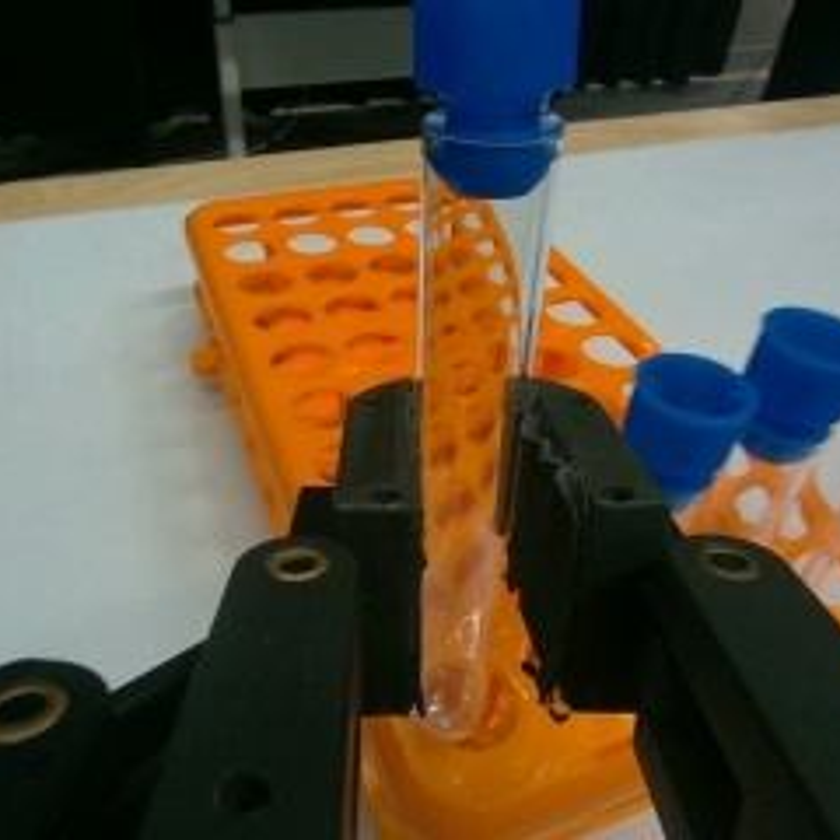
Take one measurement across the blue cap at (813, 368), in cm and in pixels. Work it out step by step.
Real span ≈ 2.2 cm
Edges: (780, 461), (832, 316)
Apparent span = √((832 - 780)² + (461 - 316)²) = 154 px
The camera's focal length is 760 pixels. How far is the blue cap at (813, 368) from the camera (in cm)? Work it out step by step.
Depth = focal length × real span / apparent span = 760 × 2.2 / 154 = 10.9 cm
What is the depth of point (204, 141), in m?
1.96
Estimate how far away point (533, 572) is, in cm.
8.4
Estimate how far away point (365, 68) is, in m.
1.72
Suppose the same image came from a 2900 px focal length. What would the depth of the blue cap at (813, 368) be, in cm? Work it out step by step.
Depth = focal length × real span / apparent span = 2900 × 2.2 / 154 = 41.4 cm
